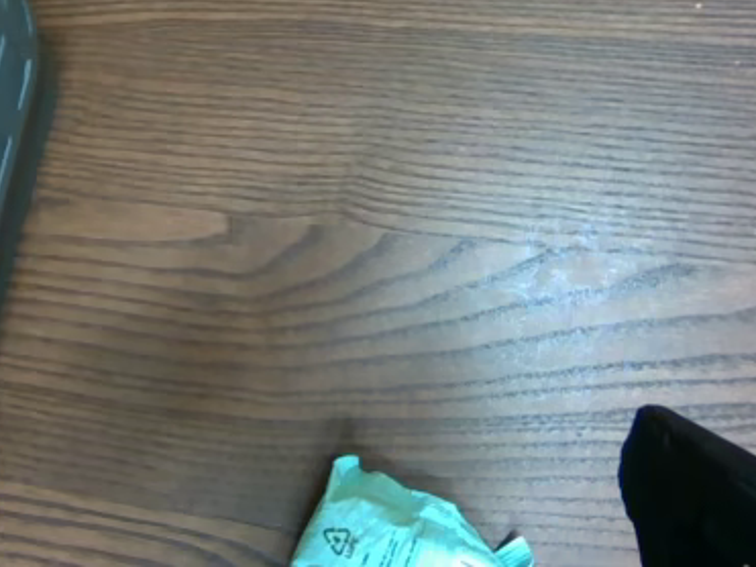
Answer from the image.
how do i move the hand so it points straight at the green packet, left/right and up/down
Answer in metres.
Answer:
Right: 0.030 metres, down: 0.133 metres
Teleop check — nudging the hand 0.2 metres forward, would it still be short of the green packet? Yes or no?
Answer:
No
